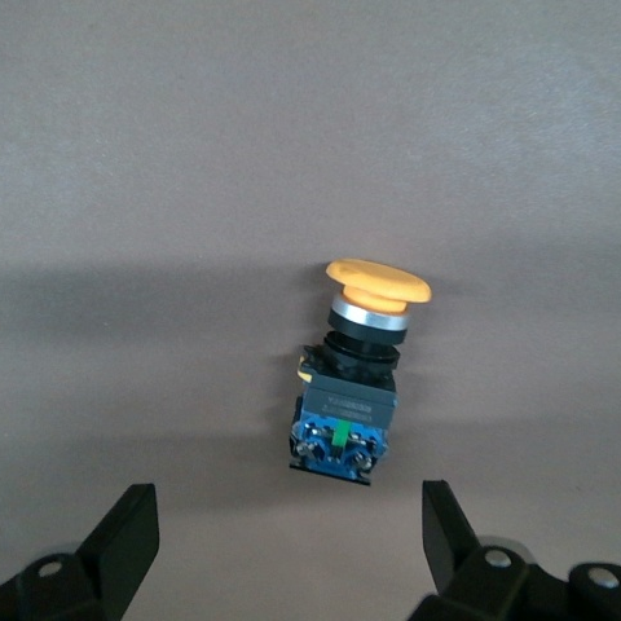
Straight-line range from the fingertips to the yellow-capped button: seventy-five millimetres.
